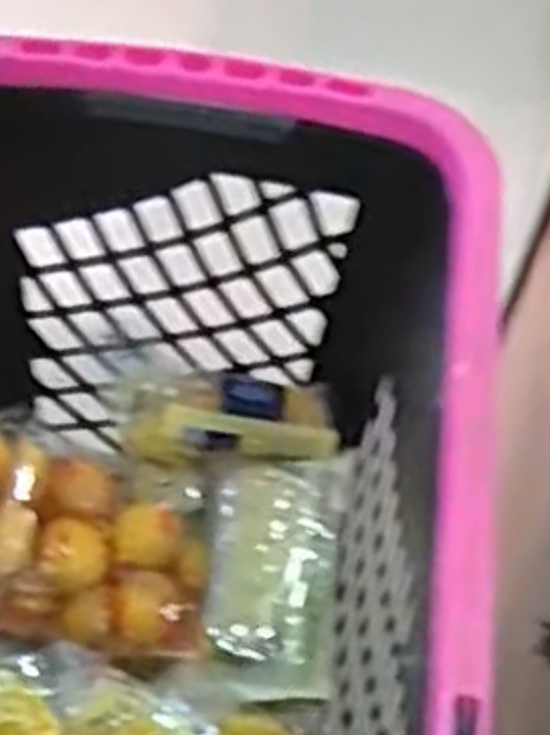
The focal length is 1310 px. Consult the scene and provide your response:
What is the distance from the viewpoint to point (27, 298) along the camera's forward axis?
969 millimetres

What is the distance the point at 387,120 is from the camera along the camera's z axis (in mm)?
823

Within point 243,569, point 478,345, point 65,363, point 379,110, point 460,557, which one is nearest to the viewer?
point 460,557

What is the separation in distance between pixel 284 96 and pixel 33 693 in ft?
1.355

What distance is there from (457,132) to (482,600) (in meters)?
0.303

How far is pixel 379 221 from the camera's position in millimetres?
895

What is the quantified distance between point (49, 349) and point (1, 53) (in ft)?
0.877

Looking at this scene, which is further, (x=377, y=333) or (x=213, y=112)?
(x=377, y=333)

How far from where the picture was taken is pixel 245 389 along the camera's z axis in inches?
36.75

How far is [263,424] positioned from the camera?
94.0 centimetres

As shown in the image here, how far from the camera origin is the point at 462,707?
580 millimetres

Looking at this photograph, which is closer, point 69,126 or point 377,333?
point 69,126

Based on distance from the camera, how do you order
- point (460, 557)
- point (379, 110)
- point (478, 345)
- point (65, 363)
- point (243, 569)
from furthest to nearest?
point (65, 363), point (243, 569), point (379, 110), point (478, 345), point (460, 557)

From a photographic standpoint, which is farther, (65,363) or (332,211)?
(65,363)

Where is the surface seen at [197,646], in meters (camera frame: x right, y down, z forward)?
(-0.053, 0.190, 0.879)

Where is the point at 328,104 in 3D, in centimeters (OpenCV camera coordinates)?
(3.2, -16.2, 83.2)

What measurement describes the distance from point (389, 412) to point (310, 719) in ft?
0.710

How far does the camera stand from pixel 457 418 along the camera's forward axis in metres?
0.681

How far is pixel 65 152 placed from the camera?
0.864 m

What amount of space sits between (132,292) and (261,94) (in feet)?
0.653

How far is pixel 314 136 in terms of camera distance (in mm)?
844

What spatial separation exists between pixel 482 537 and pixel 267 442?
1.078 feet

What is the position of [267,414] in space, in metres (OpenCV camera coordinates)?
(-0.005, 0.034, 0.942)
